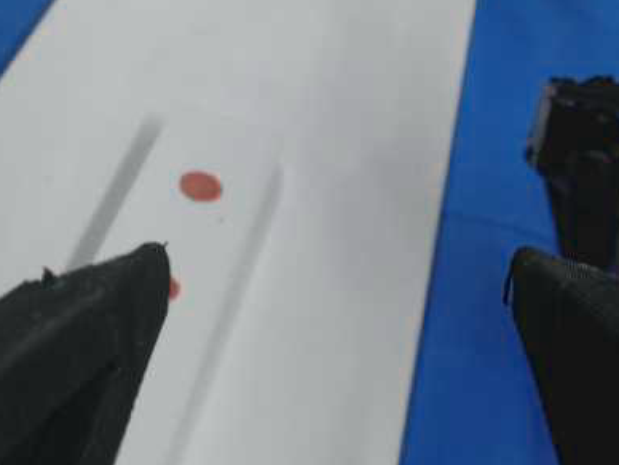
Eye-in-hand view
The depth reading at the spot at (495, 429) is forty-two centimetres.
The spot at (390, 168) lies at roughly fifty centimetres from the camera.
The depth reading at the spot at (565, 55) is sixty-one centimetres.
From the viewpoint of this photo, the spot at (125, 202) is forty-three centimetres away.
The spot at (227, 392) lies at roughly forty centimetres from the camera.
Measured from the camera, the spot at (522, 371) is forty-four centimetres away.
